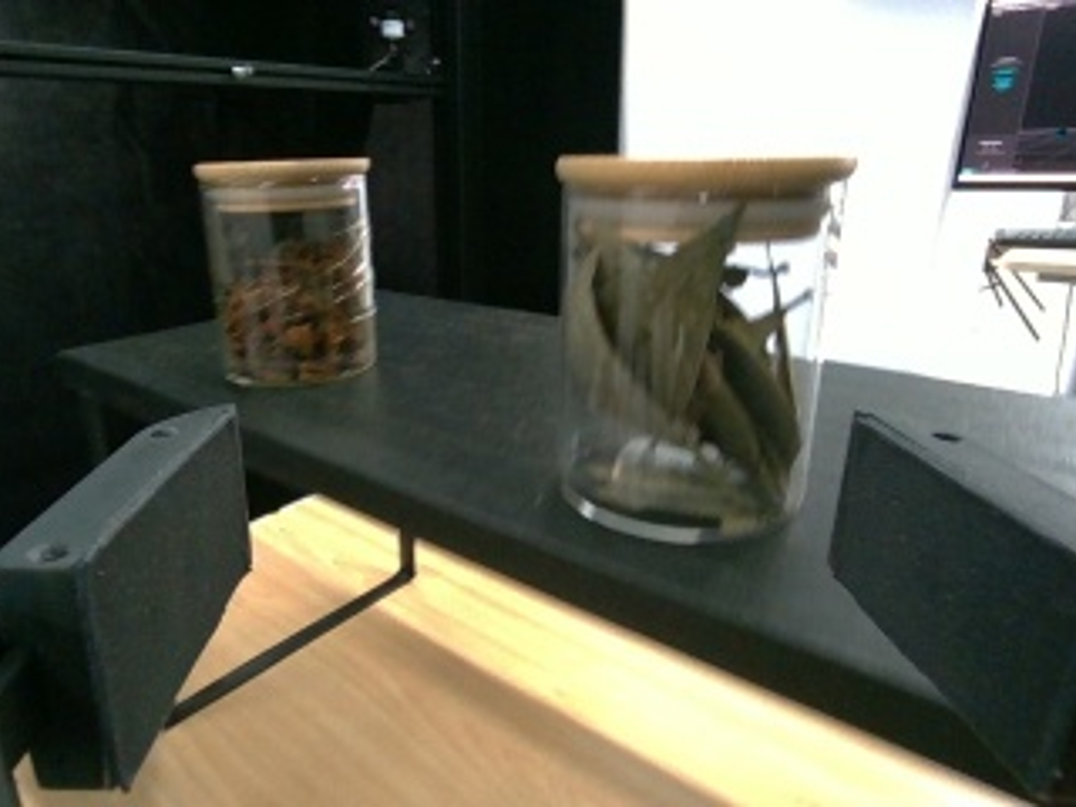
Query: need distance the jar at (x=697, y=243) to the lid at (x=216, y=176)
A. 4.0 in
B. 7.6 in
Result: B.
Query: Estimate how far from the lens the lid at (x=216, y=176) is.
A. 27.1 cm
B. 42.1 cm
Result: A.
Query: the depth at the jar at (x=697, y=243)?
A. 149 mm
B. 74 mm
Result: A.
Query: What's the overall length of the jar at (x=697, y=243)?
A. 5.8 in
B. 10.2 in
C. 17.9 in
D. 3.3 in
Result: D.
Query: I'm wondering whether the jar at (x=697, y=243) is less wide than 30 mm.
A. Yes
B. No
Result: B.
